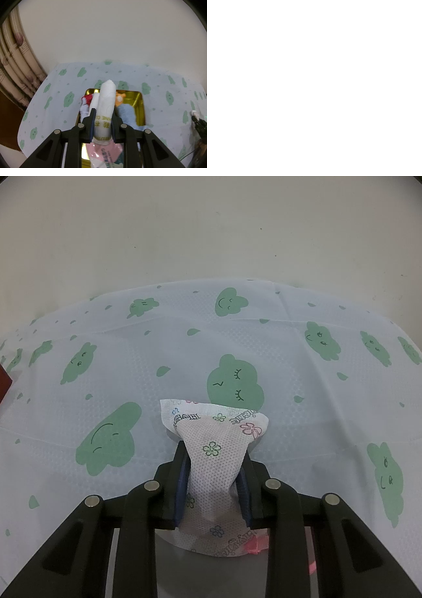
is the spot at pixel column 145, row 91 closer than 54 centimetres to the camera
Answer: yes
In this picture, how far from the camera is the open gold tin seen at column 140, row 103? Reply in plain English.
Answer: Its depth is about 21.4 centimetres.
distance camera the spot at pixel column 141, row 102
Reply in plain English.
Answer: 21.1 centimetres or so.
checking depth order, the spot at pixel column 151, row 128 or the spot at pixel column 85, row 155 nearer the camera? Reply in plain English.
Answer: The closer one is the spot at pixel column 85, row 155.
Compared with the spot at pixel column 144, row 126, is the spot at pixel column 47, row 121 farther from the camera?
Answer: yes
What distance is there between the open gold tin seen at column 140, row 103 and the spot at pixel column 47, row 121? Reply in plain English.
Answer: About 33.2 centimetres apart.
What's the depth of the spot at pixel column 89, row 104 in this frame? Reply in plain English.
Answer: Roughly 19.2 centimetres.
